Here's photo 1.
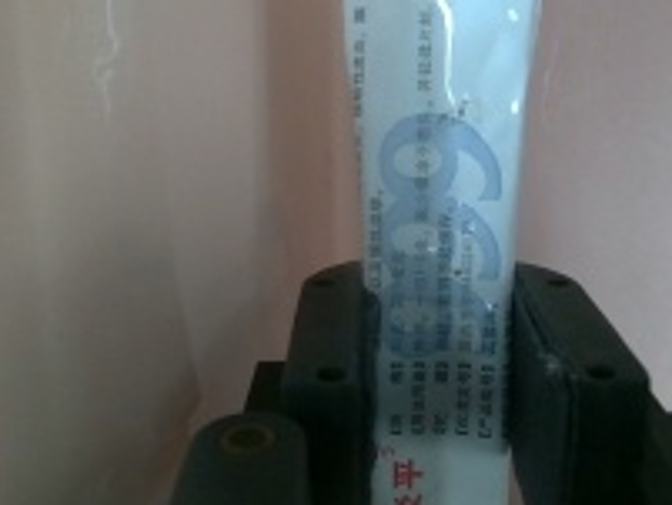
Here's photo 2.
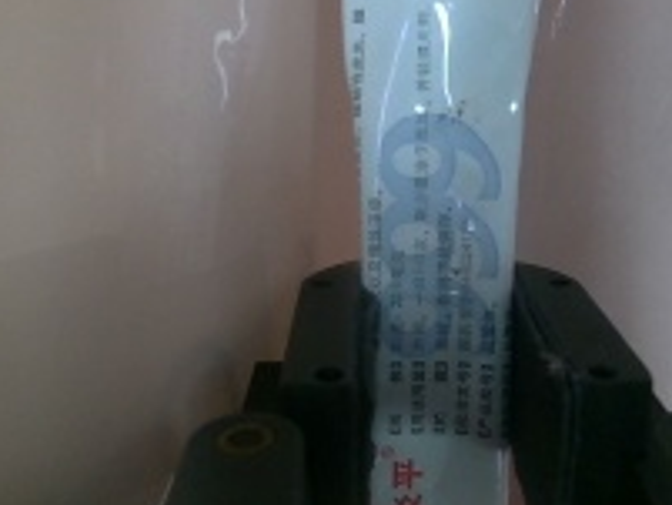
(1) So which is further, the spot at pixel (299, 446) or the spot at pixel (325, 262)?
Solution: the spot at pixel (325, 262)
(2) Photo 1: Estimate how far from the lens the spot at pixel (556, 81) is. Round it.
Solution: 16 cm
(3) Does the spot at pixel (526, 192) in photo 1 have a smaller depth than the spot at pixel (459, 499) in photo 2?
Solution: no
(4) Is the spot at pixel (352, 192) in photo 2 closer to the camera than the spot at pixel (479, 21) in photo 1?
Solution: no
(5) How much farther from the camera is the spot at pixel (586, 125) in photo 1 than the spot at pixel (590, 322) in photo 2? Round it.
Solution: 7 cm
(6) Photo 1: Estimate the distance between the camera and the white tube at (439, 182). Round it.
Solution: 9 cm
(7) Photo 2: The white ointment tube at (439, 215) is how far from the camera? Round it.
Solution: 9 cm
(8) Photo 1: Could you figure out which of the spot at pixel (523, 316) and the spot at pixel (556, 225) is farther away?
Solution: the spot at pixel (556, 225)
